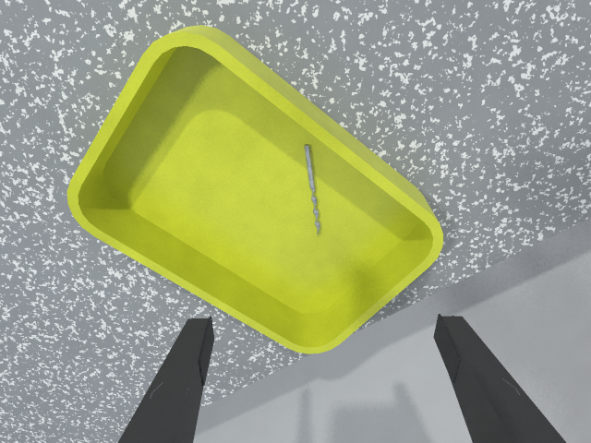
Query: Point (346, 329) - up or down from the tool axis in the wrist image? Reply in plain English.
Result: Down, in its own frame.
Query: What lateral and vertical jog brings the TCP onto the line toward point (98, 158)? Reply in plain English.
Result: Approximately 0.104m left and 0.024m up.
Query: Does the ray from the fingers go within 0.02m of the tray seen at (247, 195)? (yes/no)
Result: No.
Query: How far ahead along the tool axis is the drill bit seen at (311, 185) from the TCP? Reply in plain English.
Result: Around 0.114m to go.
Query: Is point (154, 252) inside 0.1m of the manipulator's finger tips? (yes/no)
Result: No.
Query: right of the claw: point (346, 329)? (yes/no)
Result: Yes.
